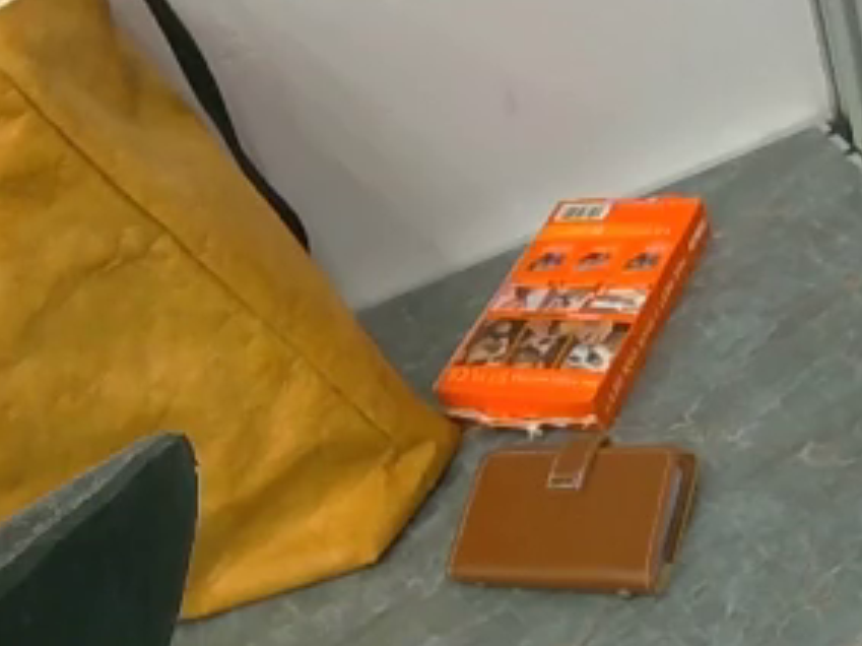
- Does the card holder at [580, 516] surpass 7 inches in width?
= No.
